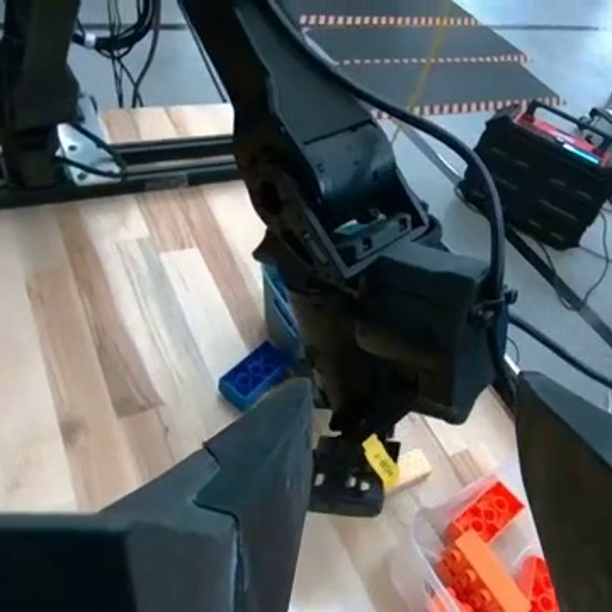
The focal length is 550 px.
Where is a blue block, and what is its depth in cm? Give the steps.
Location: (260, 371)
Edge pixels: (226, 399), (284, 352)
Apparent span = √((284 - 226)² + (399 - 352)²) = 75 px
Actual span ≈ 7.1 cm
Distance = focal length · actual span / apparent span = 550 · 7.1 / 75 = 52.1 cm
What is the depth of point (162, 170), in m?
0.67
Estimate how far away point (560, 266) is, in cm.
233.3
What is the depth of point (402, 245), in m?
0.30
